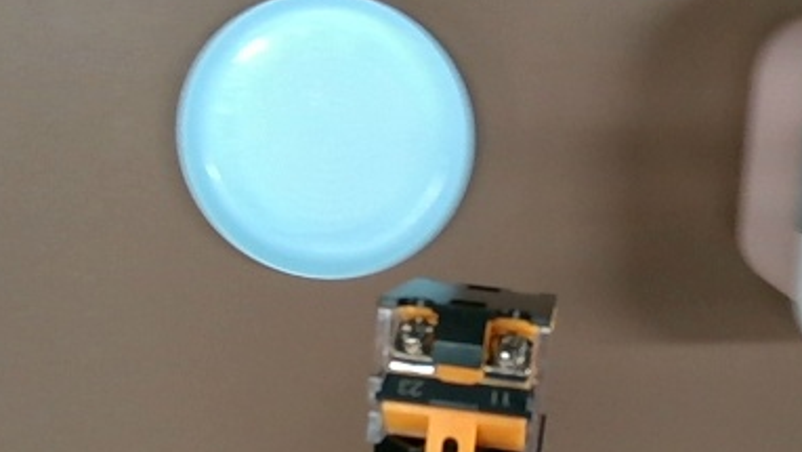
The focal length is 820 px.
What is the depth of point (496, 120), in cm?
56.0
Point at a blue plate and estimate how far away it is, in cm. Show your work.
Location: (326, 110)
Endpoints: (177, 135), (473, 135)
Apparent size = 473 - 177 = 296 px
Actual size ≈ 18.9 cm
Distance from the camera = focal length · actual size / apparent size = 820 · 18.9 / 296 = 52.4 cm
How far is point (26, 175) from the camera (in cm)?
51.8
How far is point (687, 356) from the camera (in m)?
0.63
